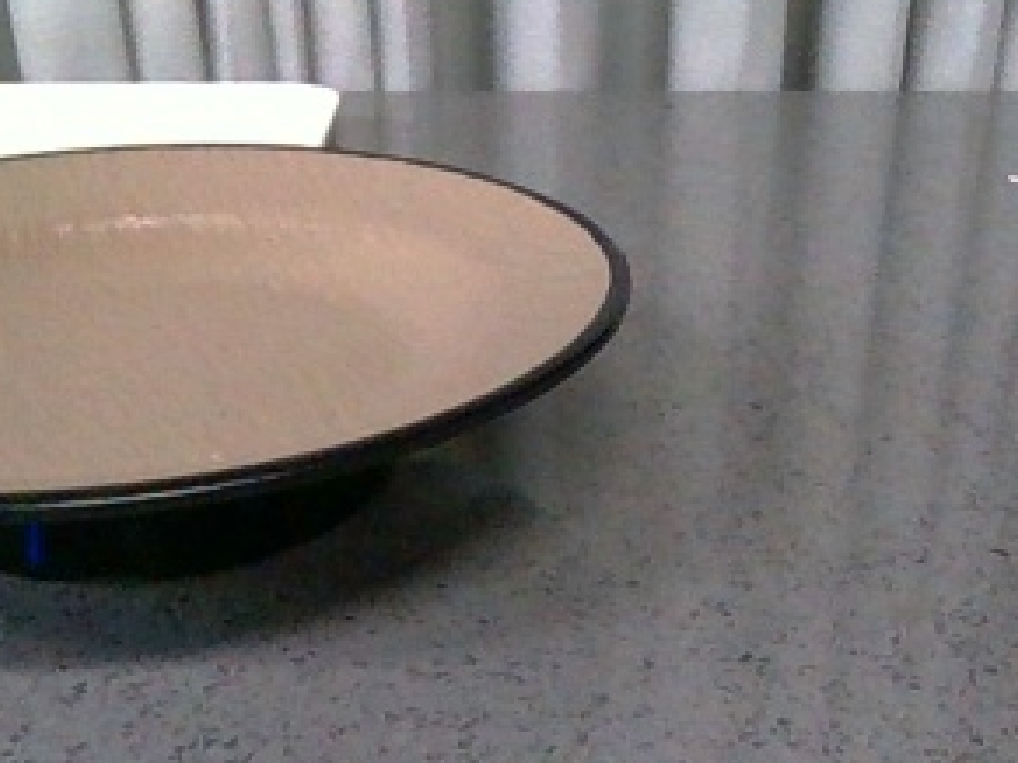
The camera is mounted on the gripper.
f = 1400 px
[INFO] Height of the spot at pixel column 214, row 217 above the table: 0.04 m.
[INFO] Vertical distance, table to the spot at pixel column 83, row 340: 0.02 m.
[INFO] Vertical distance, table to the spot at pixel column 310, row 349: 0.02 m.
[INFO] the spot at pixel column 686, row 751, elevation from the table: 0.00 m.
